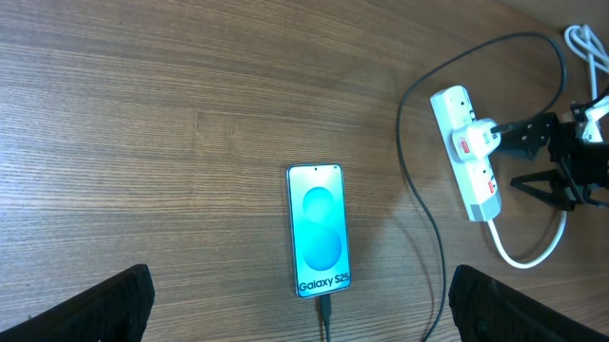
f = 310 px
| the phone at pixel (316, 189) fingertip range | 0.26 m |
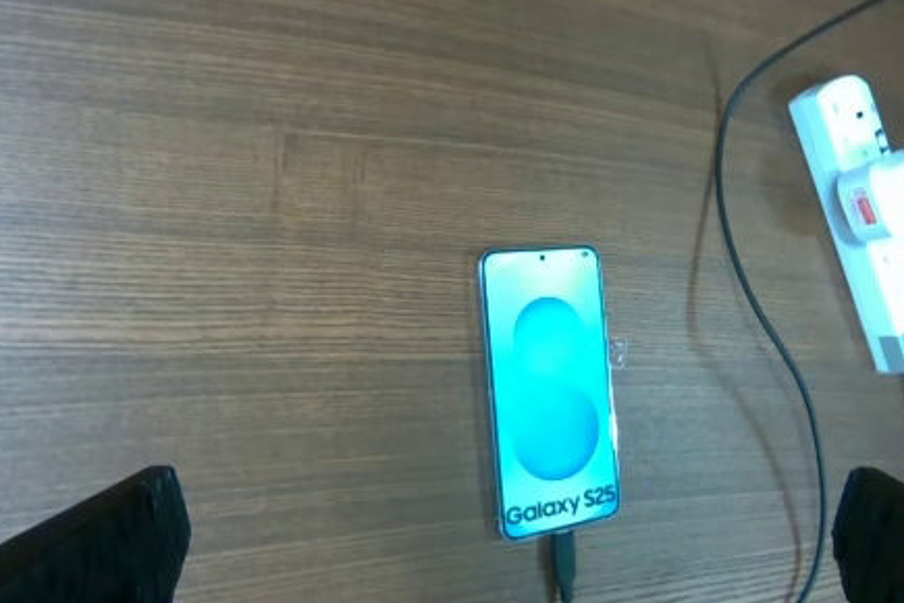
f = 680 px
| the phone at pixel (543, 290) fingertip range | 0.26 m |
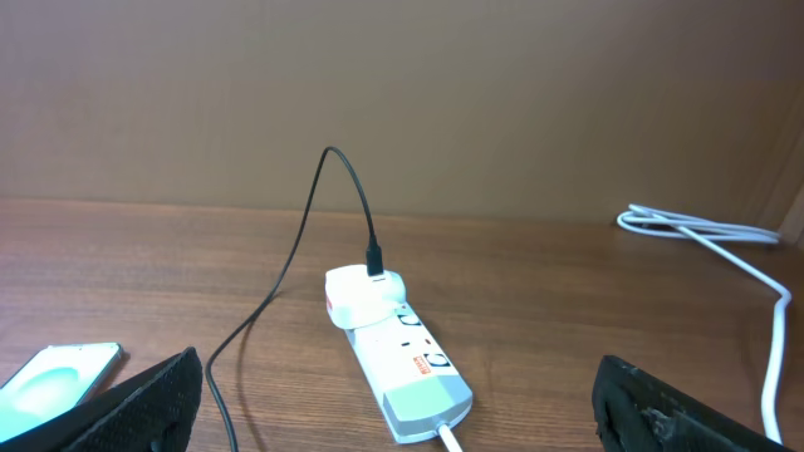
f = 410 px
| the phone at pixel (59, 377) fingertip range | 0.35 m |
